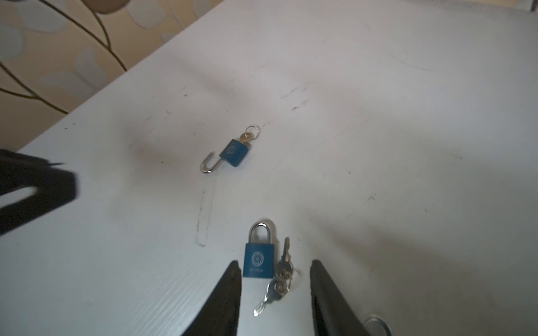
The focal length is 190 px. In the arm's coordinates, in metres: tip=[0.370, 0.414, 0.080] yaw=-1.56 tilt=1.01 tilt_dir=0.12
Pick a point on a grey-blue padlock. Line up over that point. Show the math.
Grey-blue padlock: pixel (258, 265)
Where the gripper would land: (287, 274)
Gap right in the picture ≈ -0.023 m
Gap up in the picture ≈ 0.006 m
Picture right, in the arm's axes = (cos(yaw), sin(yaw)) = (cos(-1.56), sin(-1.56)) = (0.011, -1.000)
Picture up, in the arm's axes = (-sin(yaw), cos(yaw)) = (1.000, 0.011)
Move = gap right × picture right + gap up × picture up = -0.023 × (0.011, -1.000) + 0.006 × (1.000, 0.011) = (0.006, 0.023) m
Goal = tip + move = (0.370, 0.414) + (0.006, 0.023) = (0.376, 0.437) m
Distance to move = √(0.006² + 0.023²) = 0.024 m
Already lined up (within 0.02 m)? 0.024 ≥ 0.02, so no
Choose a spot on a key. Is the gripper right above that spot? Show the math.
Key: pixel (284, 267)
Where the gripper would land: (287, 274)
Gap right in the picture ≈ -0.002 m
Gap up in the picture ≈ 0.005 m
Picture right, in the arm's axes = (cos(yaw), sin(yaw)) = (cos(-1.56), sin(-1.56)) = (0.011, -1.000)
Picture up, in the arm's axes = (-sin(yaw), cos(yaw)) = (1.000, 0.011)
Move = gap right × picture right + gap up × picture up = -0.002 × (0.011, -1.000) + 0.005 × (1.000, 0.011) = (0.005, 0.002) m
Goal = tip + move = (0.370, 0.414) + (0.005, 0.002) = (0.375, 0.416) m
Distance to move = √(0.005² + 0.002²) = 0.005 m
Lined up (within 0.02 m)? 0.005 < 0.02, so yes
